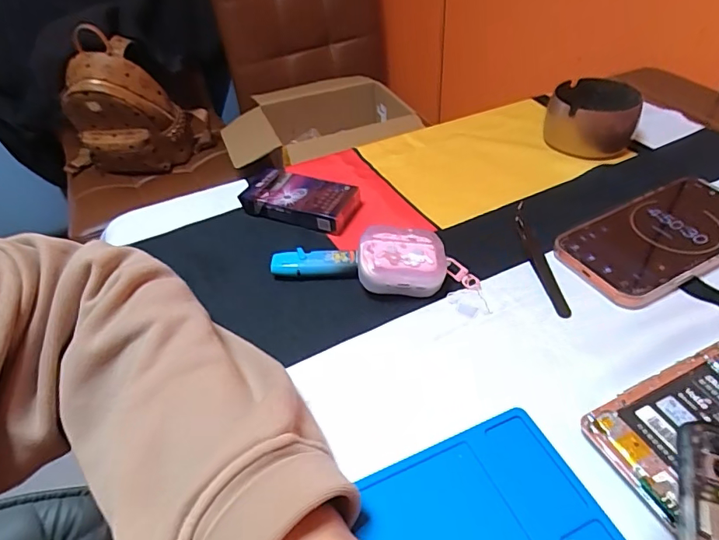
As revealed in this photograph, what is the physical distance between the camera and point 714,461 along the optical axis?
16.6cm

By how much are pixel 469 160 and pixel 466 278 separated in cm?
17.6

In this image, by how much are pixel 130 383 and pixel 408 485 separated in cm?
16.1

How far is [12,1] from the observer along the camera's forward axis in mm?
1069

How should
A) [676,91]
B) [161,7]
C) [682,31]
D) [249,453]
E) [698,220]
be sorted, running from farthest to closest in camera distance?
[682,31] > [161,7] > [676,91] > [698,220] > [249,453]

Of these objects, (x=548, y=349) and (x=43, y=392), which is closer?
(x=43, y=392)

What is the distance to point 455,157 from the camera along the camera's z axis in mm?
502

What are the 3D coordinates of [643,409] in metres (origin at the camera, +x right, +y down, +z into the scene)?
(0.162, 0.079, 0.274)

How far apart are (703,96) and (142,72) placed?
993 mm

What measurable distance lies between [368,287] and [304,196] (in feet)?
0.431

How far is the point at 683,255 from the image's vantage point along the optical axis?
0.361 m

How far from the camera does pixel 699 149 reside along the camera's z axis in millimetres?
493

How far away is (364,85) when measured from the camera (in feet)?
3.655

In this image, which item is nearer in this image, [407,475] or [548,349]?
[407,475]

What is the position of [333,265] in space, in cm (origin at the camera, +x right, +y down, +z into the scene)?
(-2.0, -0.3, 38.4)

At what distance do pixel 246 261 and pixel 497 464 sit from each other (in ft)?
0.806

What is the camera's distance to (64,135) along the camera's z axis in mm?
1236

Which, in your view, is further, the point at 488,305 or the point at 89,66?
the point at 89,66

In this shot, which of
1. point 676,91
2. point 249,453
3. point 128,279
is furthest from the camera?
point 676,91

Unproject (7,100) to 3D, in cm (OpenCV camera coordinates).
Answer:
(-86.3, -41.5, 117.9)

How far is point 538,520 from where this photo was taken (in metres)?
0.247

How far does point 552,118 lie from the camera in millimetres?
509

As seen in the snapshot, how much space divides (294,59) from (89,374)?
109.7cm
